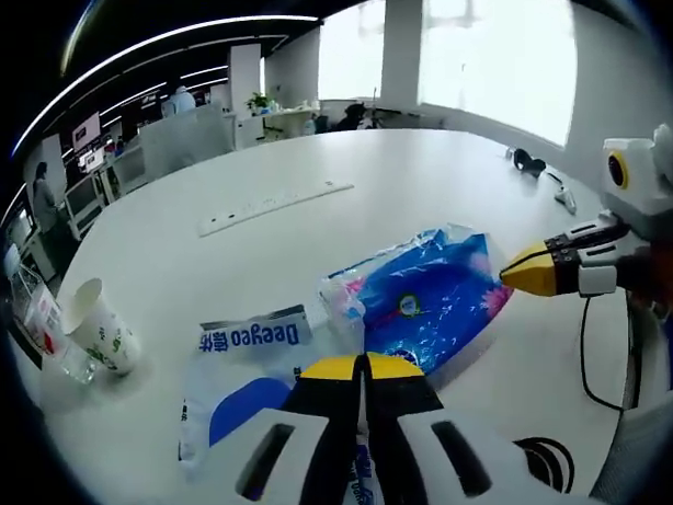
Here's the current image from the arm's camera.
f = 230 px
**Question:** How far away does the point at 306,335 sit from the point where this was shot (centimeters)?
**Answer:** The point at 306,335 sits 17.6 cm from the camera.

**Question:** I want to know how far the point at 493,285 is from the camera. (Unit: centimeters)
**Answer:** The point at 493,285 sits 15.3 cm from the camera.

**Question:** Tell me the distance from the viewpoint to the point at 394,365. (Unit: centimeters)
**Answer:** From where the picture was taken, the point at 394,365 is about 9.1 cm away.

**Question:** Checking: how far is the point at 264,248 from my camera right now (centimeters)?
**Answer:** The z-distance from the camera to the point at 264,248 is 29.0 cm.

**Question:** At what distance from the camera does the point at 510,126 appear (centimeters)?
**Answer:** The distance from the camera to the point at 510,126 is 142.8 cm.

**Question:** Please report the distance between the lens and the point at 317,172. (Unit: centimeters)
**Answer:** The point at 317,172 is at a depth of 50.9 cm.

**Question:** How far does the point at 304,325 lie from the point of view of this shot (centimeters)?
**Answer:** The range from the camera to the point at 304,325 is 17.8 cm.

